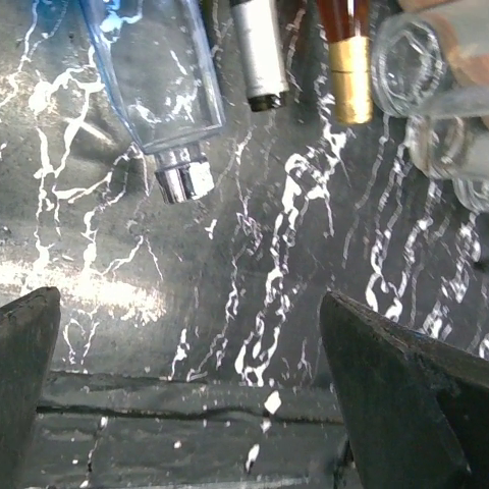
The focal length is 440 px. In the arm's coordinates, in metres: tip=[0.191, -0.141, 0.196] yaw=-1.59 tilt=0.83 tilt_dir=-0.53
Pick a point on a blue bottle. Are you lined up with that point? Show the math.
Blue bottle: at (147, 35)
Going straight down, the gripper lands at: (68, 232)
Offset right in the image: about 0.028 m
Offset up in the image: about 0.114 m
Image right, in the arm's axes = (cos(yaw), sin(yaw)) = (cos(-1.59), sin(-1.59)) = (-0.019, -1.000)
Image up, in the arm's axes = (-sin(yaw), cos(yaw)) = (1.000, -0.019)
Move = offset right * image right + offset up * image up = 0.028 * (-0.019, -1.000) + 0.114 * (1.000, -0.019) = (0.113, -0.030) m
Goal = tip + move = (0.191, -0.141) + (0.113, -0.030) = (0.304, -0.171) m
Distance to move = sqrt(0.113^2 + (-0.030)^2) = 0.117 m
Lined up (within 0.02 m)? 0.117 >= 0.02, so no
